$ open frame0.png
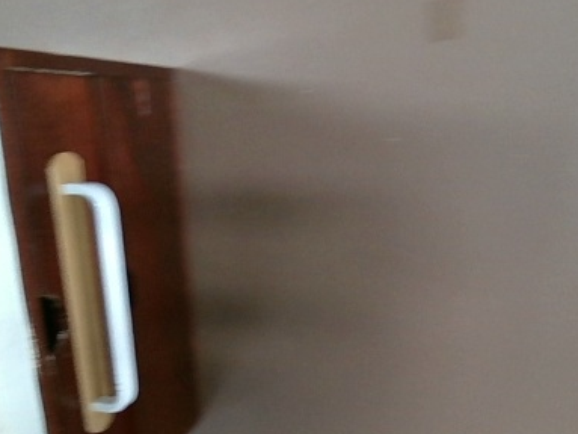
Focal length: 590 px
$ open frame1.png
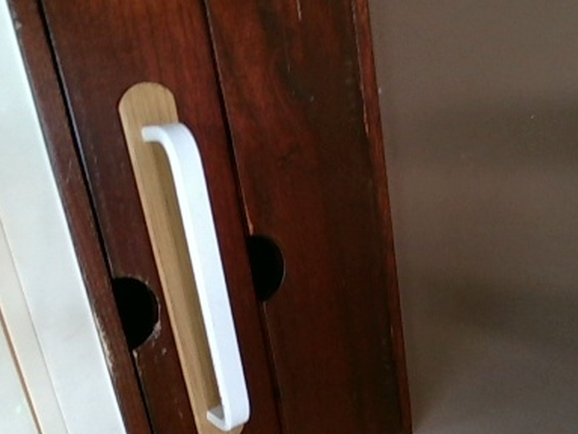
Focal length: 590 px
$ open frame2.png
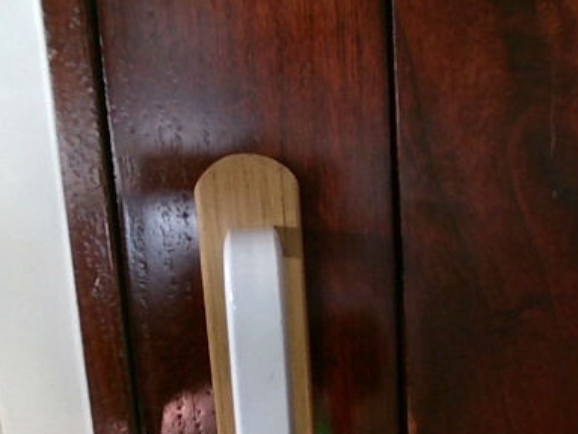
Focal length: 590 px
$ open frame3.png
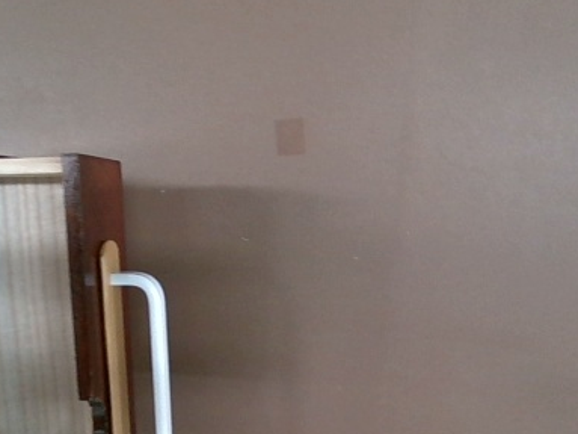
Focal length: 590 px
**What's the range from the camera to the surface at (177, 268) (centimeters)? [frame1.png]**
The distance between the lens and the surface at (177, 268) is 30.6 cm.

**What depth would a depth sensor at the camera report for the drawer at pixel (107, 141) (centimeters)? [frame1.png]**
The photo places the drawer at pixel (107, 141) at a depth of 28.7 cm.

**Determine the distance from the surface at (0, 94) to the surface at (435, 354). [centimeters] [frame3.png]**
The distance of the surface at (0, 94) from the surface at (435, 354) is about 43.5 cm.

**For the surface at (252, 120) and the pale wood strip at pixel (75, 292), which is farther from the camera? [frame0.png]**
Of the pair the surface at (252, 120) and the pale wood strip at pixel (75, 292), the one farther out is the surface at (252, 120).

